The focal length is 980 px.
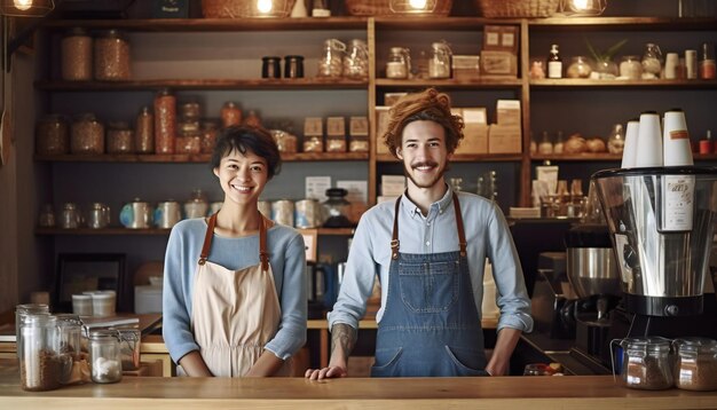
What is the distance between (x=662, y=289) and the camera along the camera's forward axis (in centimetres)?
257

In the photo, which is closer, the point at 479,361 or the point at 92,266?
the point at 479,361

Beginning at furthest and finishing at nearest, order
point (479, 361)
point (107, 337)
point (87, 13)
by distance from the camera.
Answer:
point (87, 13)
point (479, 361)
point (107, 337)

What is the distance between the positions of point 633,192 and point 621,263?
24cm

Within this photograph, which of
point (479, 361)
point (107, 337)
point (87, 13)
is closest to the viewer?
point (107, 337)

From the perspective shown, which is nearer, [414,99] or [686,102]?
[414,99]

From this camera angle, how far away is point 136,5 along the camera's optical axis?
217 inches

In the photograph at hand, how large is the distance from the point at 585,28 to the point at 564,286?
1.95 m

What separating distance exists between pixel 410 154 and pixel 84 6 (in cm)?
323

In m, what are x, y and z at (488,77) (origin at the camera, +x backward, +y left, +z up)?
(-5.25, -0.69, 0.68)

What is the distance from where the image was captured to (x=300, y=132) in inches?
218

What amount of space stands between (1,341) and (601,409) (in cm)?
252

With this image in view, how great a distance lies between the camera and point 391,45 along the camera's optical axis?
5.54 m

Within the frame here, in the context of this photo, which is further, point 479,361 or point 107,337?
point 479,361

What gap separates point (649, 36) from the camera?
18.3 ft

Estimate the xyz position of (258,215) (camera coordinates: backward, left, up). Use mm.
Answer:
(-2795, 285, -31)

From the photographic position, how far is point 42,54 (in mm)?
5426

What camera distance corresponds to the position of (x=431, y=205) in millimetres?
2719

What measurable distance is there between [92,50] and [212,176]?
37.1 inches

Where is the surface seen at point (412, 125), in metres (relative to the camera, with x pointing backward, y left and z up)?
(-2.68, -0.15, 0.22)

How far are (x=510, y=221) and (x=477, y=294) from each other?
6.52 feet

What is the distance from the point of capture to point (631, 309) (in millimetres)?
2652

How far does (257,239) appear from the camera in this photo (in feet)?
9.04
